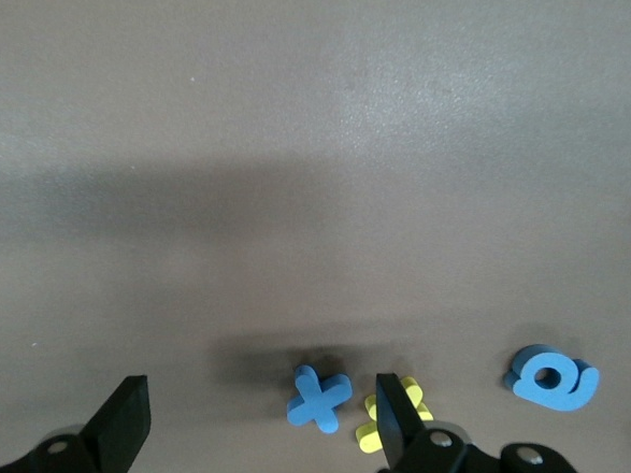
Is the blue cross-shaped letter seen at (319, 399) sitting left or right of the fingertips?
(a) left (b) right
(b) right
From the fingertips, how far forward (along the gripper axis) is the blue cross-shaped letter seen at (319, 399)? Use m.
0.008 m.
